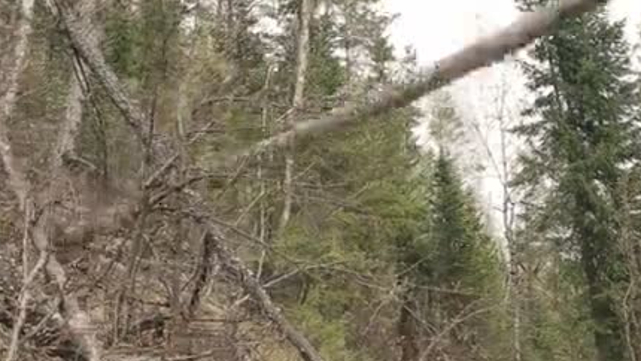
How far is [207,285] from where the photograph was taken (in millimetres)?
3859

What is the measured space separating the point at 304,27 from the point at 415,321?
37.1 ft

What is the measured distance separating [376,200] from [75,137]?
231 inches

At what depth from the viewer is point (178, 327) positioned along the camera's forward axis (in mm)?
3568

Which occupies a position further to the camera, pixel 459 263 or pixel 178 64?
pixel 459 263

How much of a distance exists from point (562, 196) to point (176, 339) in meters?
20.5

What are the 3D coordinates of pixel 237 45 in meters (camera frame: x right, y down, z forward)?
(-0.37, -0.60, 4.73)

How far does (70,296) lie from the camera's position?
300cm

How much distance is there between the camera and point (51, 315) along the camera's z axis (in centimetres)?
285

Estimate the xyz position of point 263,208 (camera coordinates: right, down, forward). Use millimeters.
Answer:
(-237, 114, 4366)

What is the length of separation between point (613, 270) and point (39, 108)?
1558cm

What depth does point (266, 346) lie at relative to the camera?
3.98 metres

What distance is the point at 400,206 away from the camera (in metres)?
16.7

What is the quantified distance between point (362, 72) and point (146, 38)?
4.63ft

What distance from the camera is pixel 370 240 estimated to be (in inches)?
682

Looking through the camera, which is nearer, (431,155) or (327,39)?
(327,39)

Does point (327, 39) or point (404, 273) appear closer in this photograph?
point (404, 273)

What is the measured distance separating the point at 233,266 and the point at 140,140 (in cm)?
74

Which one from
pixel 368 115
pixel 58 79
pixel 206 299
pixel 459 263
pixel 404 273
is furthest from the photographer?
pixel 459 263

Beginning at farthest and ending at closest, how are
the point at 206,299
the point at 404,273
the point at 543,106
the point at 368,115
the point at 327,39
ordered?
the point at 543,106
the point at 327,39
the point at 404,273
the point at 206,299
the point at 368,115

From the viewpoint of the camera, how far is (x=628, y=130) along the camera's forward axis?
23092 mm

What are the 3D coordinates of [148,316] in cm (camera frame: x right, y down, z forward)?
(-60, 48, 371)

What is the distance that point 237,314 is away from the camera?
385 cm
